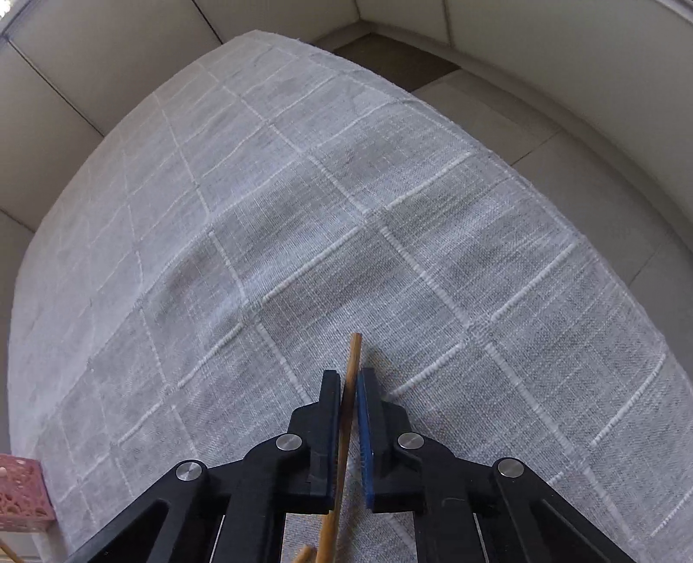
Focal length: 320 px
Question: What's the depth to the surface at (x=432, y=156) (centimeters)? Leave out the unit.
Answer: 14.9

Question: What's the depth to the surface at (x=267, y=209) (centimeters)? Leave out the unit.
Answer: 16.6

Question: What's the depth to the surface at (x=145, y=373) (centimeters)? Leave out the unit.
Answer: 15.8

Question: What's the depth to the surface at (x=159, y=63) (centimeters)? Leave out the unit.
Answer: 52.6

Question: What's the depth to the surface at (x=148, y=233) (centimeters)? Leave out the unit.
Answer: 20.9

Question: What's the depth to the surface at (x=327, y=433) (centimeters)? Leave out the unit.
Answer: 7.0

